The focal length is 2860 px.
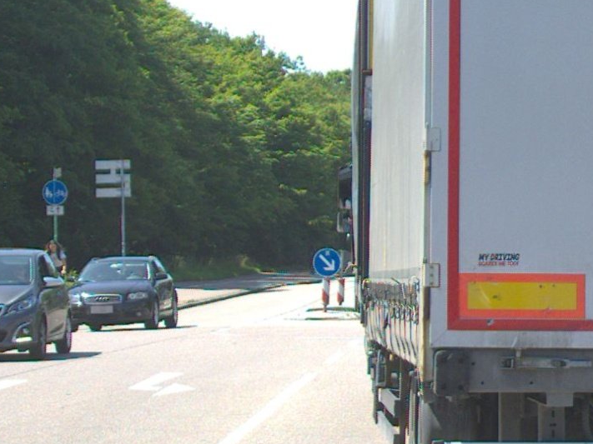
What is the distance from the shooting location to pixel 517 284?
12289 millimetres

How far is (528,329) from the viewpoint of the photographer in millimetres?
12225

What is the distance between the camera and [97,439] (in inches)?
842

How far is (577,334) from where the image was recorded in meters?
12.2

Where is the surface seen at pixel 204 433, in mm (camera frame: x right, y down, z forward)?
(-717, 1646, 22458)

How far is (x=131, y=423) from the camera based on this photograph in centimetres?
2331

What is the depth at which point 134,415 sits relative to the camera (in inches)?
971

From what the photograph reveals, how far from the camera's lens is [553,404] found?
513 inches

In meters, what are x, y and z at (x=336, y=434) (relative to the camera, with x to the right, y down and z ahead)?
(0.32, 1.66, 22.56)

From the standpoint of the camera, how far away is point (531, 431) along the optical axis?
49.3 feet

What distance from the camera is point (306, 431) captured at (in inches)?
900
